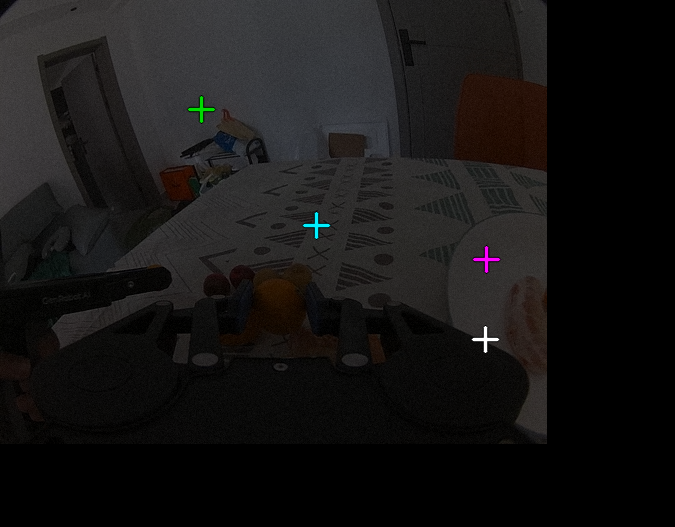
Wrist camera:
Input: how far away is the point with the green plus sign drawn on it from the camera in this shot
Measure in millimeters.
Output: 1936 mm
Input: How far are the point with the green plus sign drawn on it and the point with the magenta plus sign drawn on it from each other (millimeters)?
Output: 2210 mm
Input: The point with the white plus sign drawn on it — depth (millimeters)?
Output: 118 mm
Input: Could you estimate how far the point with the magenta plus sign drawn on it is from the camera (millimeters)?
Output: 157 mm
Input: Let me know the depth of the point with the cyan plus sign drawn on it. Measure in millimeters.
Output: 292 mm
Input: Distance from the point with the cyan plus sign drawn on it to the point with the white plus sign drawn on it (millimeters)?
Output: 214 mm
